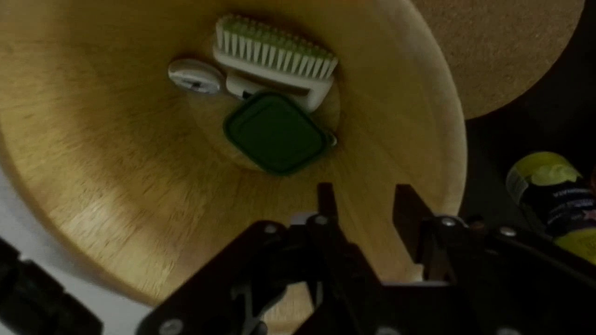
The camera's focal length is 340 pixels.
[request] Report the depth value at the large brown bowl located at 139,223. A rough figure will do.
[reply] Roughly 312 mm from the viewpoint.
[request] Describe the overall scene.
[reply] A wrist camera looks down into a large, round wooden-looking bowl holding a few small items, including a brush. Black gripper parts reach in from the bottom of the view. A container with a yellow-green top and a dark label sits outside on the right, near a brown cork-like surface.
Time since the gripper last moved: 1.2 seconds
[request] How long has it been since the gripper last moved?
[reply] 1.2 seconds
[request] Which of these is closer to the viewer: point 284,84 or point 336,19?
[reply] Point 336,19 is nearer.
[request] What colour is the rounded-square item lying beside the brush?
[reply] It is dark green.
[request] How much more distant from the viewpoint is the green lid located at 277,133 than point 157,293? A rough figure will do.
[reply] 46 mm, approximately.
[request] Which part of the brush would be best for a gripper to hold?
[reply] Its solid body, not the bristles.
